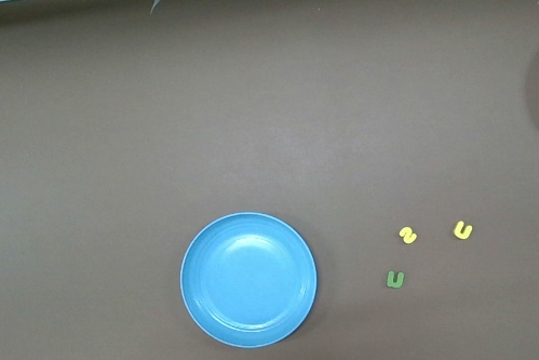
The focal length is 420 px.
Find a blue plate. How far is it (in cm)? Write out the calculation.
Pixel: (247, 280)
Opposite edges: (180, 280), (315, 280)
Apparent size = 315 - 180 = 135 px
Physical size ≈ 19.7 cm
Distance from the camera = focal length * physical size / apparent size = 420 * 19.7 / 135 = 61.3 cm
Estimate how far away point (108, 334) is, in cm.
63.3
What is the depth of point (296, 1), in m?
0.615
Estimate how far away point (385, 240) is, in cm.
63.2
